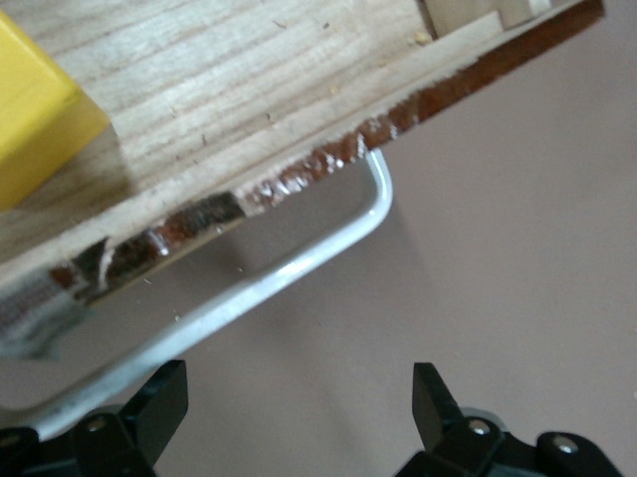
From where this photo was taken, how far away is pixel x=65, y=45 (cm)? A rough figure will do.
14
I'd like to know which is nearer the camera: pixel x=435, y=52 or pixel x=357, y=140.
pixel x=357, y=140
Tell me the distance from the viewpoint to pixel x=282, y=35. Use cm. A rough figure will do.
16
Estimate the camera's range to pixel x=16, y=247. Use cm. A rough figure will do.
14
how about pixel x=85, y=83, is it farther than 20 cm from the camera
Answer yes or no.
no
